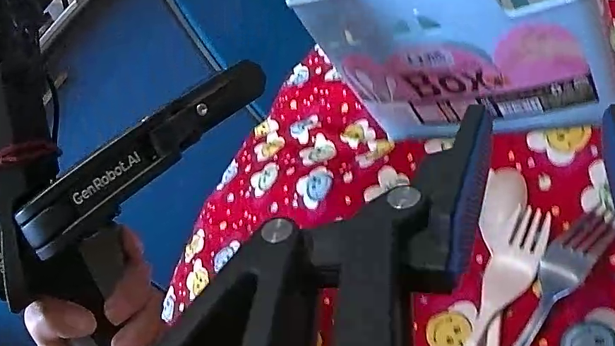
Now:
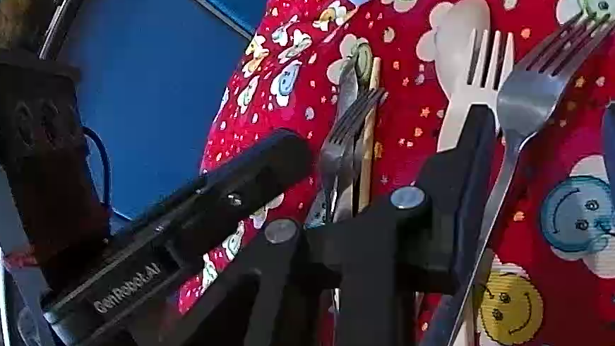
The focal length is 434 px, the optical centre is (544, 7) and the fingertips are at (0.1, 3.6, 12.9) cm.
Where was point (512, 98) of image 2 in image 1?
[549, 264]
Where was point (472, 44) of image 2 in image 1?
[517, 215]
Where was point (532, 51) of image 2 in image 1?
[565, 231]
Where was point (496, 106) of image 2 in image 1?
[536, 268]
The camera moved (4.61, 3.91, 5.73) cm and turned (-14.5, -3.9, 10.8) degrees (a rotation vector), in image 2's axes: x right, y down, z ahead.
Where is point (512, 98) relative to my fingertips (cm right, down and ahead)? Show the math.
Match in image 1: (549, 264)
Lens distortion: too large to triangulate
Depth by eye ~ 14.7 cm
Right of the camera = (x - centre x) * depth / focal length = (512 - 544) * 14.7 / 434 = -1.1 cm
Down from the camera = (y - centre y) * depth / focal length = (98 - 7) * 14.7 / 434 = 3.1 cm
From the fingertips = (right, down, depth) - fingertips = (-1.1, 3.1, 14.7) - (0.1, 3.6, 12.9) = (-1.2, -0.5, 1.8) cm
Would the fingertips close on that exact spot? no
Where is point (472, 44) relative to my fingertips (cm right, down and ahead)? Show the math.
Match in image 1: (517, 215)
Lens distortion: large, but it has little effect on this depth
Corrected for the turn = (517, 215) rotated by (14.5, 3.9, -10.8) degrees = (574, 91)
Shift in x = 574 - 472 = 102 px
Pixels from centre = 574 - 544 = 30 px
Depth = (focal length * move right - pixels from centre * move ahead) / shift = (434 * 4.61 - 30 * 5.73) / 102 = (2000.74 - 171.9) / 102 = 1828.84 / 102 = 17.9 cm
Right of the camera = (x - centre x) * depth / focal length = (472 - 544) * 17.9 / 434 = -3.0 cm
Down from the camera = (y - centre y) * depth / focal length = (44 - 7) * 17.9 / 434 = 1.5 cm
From the fingertips = (right, down, depth) - fingertips = (-3.0, 1.5, 17.9) - (0.1, 3.6, 12.9) = (-3.1, -2.1, 5.0) cm
Would the fingertips close on that exact spot? no
